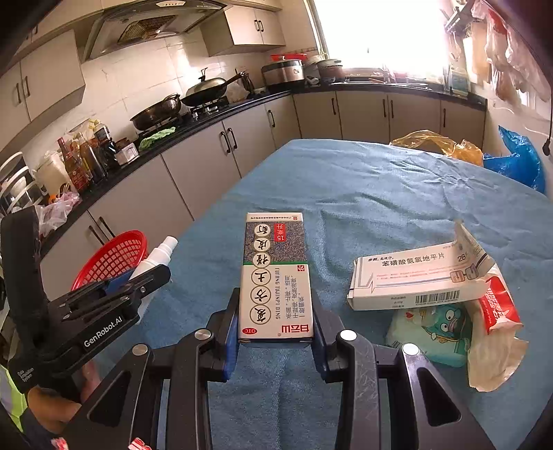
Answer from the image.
Pixel <231, 217> appears at a camera distance of 29.2 centimetres.
From the lens, pixel <429, 254> is about 13.6 centimetres away.
Pixel <396, 198> has a depth from the camera of 24.7 centimetres.
Looking at pixel <121, 114> and pixel <371, 98>, the one further back is pixel <371, 98>.
Of pixel <208, 137> and pixel <279, 376>, the camera is closer to pixel <279, 376>.
